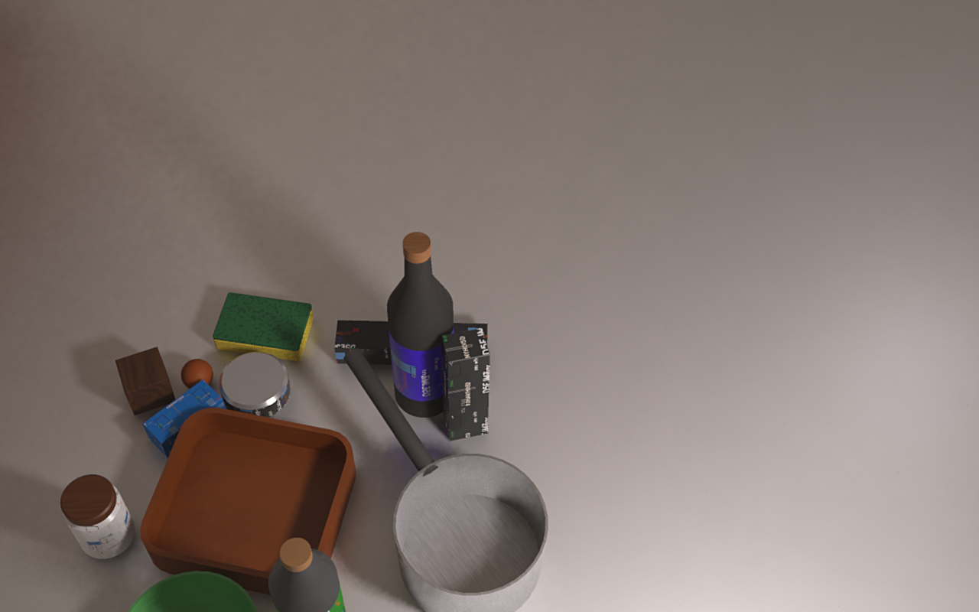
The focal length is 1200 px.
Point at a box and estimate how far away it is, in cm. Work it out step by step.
Position in the image: (177, 414)
Opposite edges: (152, 442), (214, 390)
Span in the image = sqrt((214 - 152)**2 + (442 - 390)**2) = 81 px
Physical span ~ 9.5 cm
Distance = focal length * physical span / span in the image = 1200 * 9.5 / 81 = 140.7 cm
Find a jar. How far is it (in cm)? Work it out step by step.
Position in the image: (97, 516)
Opposite edges: (71, 530), (123, 502)
Span in the image = sqrt((123 - 71)**2 + (530 - 502)**2) = 59 px
Physical span ~ 6.2 cm
Distance = focal length * physical span / span in the image = 1200 * 6.2 / 59 = 126.1 cm
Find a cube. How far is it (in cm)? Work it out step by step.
Position in the image: (145, 381)
Opposite edges: (136, 353), (154, 408)
Span in the image = sqrt((154 - 136)**2 + (408 - 353)**2) = 58 px
Physical span ~ 7.2 cm
Distance = focal length * physical span / span in the image = 1200 * 7.2 / 58 = 149.0 cm
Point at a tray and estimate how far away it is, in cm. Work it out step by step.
Position in the image: (246, 495)
Opposite edges: (158, 482), (341, 521)
Span in the image = sqrt((341 - 158)**2 + (521 - 482)**2) = 187 px
Physical span ~ 21.8 cm
Distance = focal length * physical span / span in the image = 1200 * 21.8 / 187 = 139.9 cm
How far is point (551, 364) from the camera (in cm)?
154.4
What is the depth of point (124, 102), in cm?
181.0
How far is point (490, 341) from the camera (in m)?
1.56
